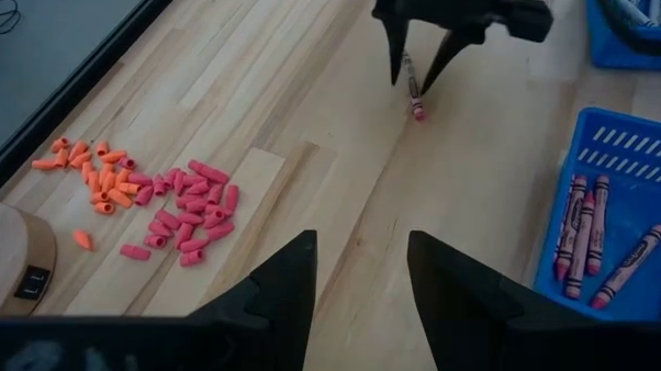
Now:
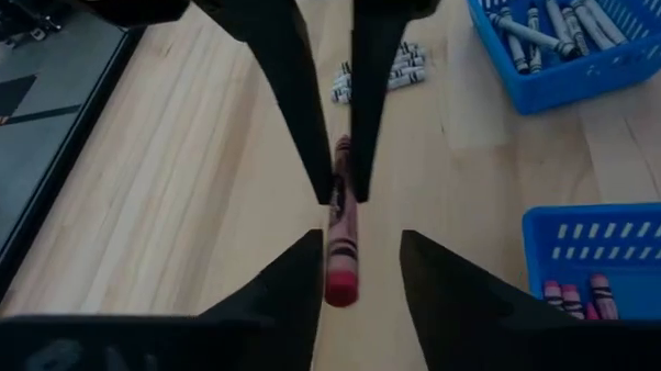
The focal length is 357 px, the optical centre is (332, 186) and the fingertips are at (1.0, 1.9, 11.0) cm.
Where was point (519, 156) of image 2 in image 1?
[578, 94]
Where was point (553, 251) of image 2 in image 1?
[582, 152]
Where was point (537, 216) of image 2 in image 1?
[591, 113]
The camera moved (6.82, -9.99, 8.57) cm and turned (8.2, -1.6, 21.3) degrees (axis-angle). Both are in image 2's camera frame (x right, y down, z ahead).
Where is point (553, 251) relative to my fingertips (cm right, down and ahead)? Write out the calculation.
Same point in image 1: (582, 152)
Lens distortion: small
Without the rotation = (582, 152) rotated by (-8.2, 1.6, -21.3) degrees = (571, 112)
Shift in y = 112 - 251 = -139 px
Pixels from centre = 112 - 186 = -74 px
Depth = (focal length * move down - pixels from centre * move ahead) / shift = (357 * (-9.99) - (-74) * 8.57) / (-139) = (-3566.43 - (-634.18)) / (-139) = -2932.25 / (-139) = 21.1 cm
Right of the camera ~ 13.2 cm
Down from the camera ~ 3.9 cm
From the fingertips = (right, down, depth) - fingertips = (13.2, 3.9, 21.1) - (1.0, 1.9, 11.0) = (12.2, 2.0, 10.1) cm
Would the fingertips close on that exact spot? no
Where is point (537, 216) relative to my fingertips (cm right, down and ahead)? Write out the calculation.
Same point in image 1: (591, 113)
Lens distortion: small
Without the rotation = (591, 113) rotated by (-8.2, 1.6, -21.3) degrees = (562, 74)
Shift in y = 74 - 216 = -142 px
Pixels from centre = 74 - 186 = -112 px
Depth = (focal length * move down - pixels from centre * move ahead) / shift = (357 * (-9.99) - (-112) * 8.57) / (-142) = (-3566.43 - (-959.84)) / (-142) = -2606.59 / (-142) = 18.4 cm
Right of the camera = (x - centre x) * depth / focal length = (537 - 332) * 18.4 / 357 = 10.6 cm
Down from the camera = (y - centre y) * depth / focal length = (216 - 186) * 18.4 / 357 = 1.5 cm
From the fingertips = (right, down, depth) - fingertips = (10.6, 1.5, 18.4) - (1.0, 1.9, 11.0) = (9.6, -0.4, 7.4) cm
Would the fingertips close on that exact spot? no
